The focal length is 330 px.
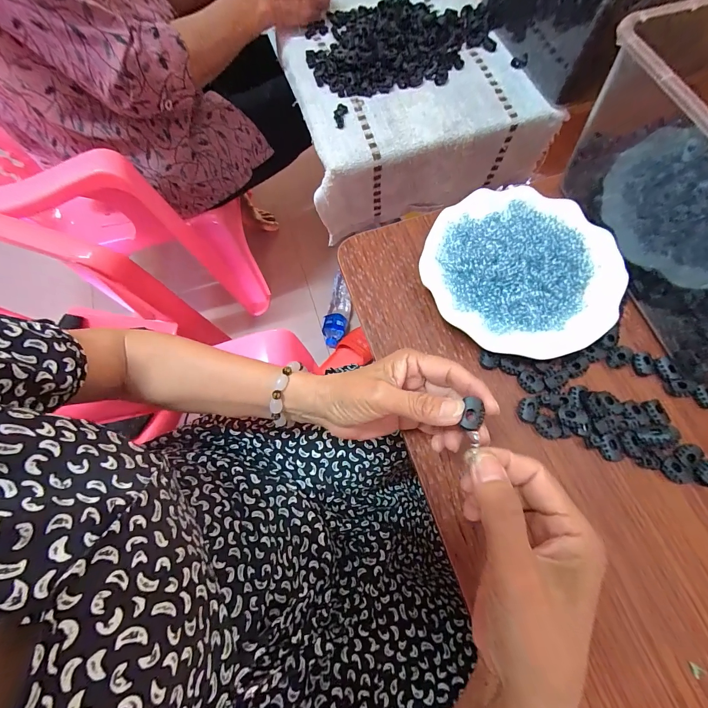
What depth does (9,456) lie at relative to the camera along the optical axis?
182 mm

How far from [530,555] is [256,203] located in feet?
3.274

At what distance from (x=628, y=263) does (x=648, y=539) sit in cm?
24.3

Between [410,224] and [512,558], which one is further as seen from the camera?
[410,224]

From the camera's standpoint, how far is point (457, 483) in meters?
0.285

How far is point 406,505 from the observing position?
484mm

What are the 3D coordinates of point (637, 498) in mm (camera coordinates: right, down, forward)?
(234, 118, 275)

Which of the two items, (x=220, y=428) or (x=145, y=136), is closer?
(x=220, y=428)

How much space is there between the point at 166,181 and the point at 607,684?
0.764 m

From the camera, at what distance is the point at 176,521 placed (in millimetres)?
239

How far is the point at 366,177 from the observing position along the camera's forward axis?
455 millimetres

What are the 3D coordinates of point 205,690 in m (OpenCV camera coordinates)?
(-0.087, 0.197, 0.208)

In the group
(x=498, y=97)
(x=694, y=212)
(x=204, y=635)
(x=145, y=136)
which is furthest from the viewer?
(x=145, y=136)

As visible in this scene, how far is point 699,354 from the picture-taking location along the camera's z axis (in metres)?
0.287

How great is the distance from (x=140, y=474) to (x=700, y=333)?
47.0 cm

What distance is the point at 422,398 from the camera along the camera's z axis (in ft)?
0.762

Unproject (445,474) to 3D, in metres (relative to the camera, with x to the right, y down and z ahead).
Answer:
(0.079, 0.102, 0.290)

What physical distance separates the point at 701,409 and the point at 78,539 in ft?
1.534

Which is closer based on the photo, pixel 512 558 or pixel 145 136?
pixel 512 558

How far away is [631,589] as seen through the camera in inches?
10.12

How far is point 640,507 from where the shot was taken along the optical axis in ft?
0.897

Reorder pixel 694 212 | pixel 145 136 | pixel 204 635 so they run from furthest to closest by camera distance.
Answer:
pixel 145 136
pixel 694 212
pixel 204 635

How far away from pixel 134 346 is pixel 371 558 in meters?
0.350
